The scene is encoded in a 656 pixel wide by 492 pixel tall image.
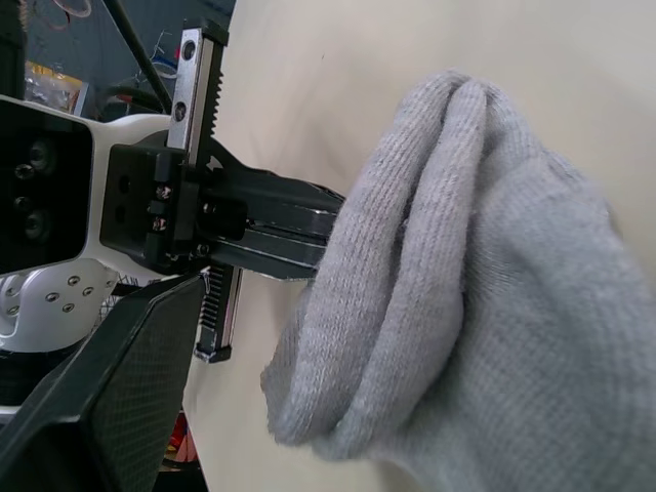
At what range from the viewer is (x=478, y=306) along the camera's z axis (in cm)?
6.9

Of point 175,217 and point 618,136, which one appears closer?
point 618,136

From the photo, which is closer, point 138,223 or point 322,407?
point 322,407

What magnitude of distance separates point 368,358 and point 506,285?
0.026 m

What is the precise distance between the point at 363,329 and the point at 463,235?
0.076 feet

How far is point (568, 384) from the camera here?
2.43 inches

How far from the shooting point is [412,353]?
0.214ft

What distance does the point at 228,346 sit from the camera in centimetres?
16.0

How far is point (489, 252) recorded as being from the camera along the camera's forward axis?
0.221 feet

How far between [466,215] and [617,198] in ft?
0.103

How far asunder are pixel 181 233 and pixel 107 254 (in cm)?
3.3

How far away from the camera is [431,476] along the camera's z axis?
0.247 feet

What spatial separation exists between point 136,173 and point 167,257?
2.8 centimetres

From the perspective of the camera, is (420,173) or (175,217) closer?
(420,173)

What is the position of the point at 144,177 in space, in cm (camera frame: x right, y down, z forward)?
(-5.6, -2.0, 12.2)

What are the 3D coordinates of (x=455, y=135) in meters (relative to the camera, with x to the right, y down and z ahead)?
(0.023, -0.020, 0.073)

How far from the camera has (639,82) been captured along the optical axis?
76 mm

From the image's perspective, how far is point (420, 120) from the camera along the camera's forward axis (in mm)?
76

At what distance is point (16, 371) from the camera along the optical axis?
221 mm

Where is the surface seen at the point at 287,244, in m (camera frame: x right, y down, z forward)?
(-0.011, 0.000, 0.115)

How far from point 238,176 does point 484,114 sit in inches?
2.97
